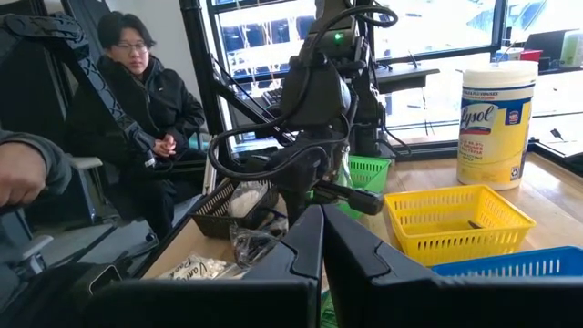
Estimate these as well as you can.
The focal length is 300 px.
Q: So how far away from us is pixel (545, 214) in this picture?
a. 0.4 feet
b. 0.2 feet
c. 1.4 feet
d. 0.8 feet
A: c
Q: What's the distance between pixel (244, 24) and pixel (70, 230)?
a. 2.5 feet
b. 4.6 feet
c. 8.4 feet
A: c
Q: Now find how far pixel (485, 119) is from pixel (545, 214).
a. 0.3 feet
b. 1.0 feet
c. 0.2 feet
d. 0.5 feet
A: d
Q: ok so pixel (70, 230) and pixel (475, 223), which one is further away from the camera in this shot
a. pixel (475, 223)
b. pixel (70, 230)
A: b
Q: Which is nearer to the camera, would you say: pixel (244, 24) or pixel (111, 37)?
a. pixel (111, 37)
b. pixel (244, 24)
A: a
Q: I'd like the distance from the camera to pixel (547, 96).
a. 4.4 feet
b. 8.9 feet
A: b
